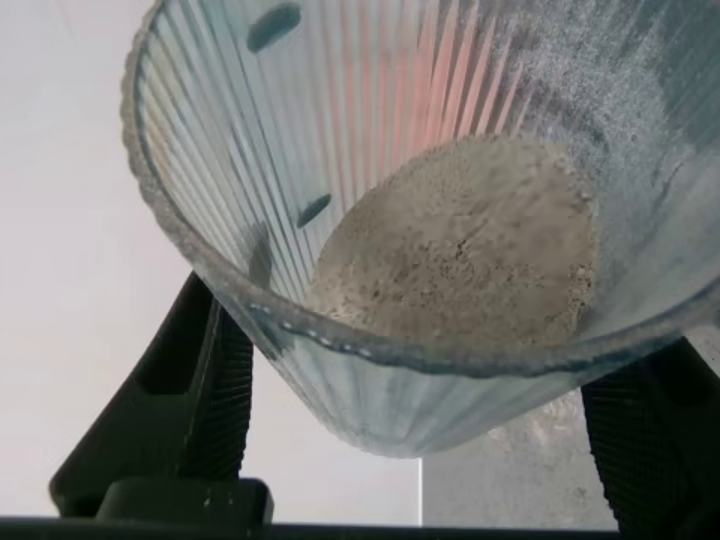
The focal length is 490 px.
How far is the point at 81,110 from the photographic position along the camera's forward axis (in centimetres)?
42.0

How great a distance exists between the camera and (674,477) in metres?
0.07

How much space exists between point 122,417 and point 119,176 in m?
0.43

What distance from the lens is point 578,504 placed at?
1.165 ft

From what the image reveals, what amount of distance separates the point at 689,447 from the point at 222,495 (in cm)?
6.8

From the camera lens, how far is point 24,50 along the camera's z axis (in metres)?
0.40

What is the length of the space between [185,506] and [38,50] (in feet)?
1.53

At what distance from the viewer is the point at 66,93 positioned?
0.41 metres

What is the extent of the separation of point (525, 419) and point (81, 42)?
48.3 cm

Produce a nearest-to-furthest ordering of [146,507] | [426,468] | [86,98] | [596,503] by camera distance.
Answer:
[146,507], [596,503], [86,98], [426,468]

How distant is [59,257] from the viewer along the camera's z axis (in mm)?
452

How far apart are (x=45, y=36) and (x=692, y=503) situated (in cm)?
50.3

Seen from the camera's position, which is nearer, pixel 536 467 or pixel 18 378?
pixel 536 467

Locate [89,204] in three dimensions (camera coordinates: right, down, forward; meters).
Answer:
(-0.248, -0.060, 0.444)

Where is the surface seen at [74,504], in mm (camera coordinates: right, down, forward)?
(-39, 32, 66)

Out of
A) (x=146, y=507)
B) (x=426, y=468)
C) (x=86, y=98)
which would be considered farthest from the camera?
(x=426, y=468)

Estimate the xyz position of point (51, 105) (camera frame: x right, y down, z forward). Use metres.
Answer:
(-0.263, -0.140, 0.414)

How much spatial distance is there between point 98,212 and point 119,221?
0.063 feet

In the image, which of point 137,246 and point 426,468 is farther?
point 426,468

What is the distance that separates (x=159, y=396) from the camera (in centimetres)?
7.7

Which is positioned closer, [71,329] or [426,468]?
[71,329]

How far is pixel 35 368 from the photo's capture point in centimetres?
48.0

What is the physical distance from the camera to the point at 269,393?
1.701 ft
